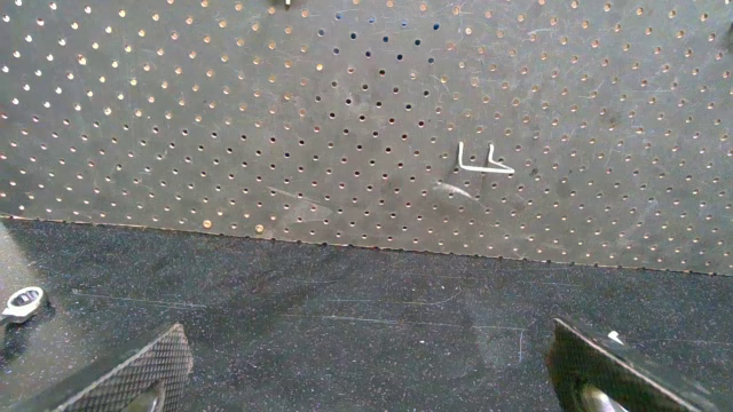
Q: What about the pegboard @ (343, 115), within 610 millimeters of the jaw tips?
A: Yes.
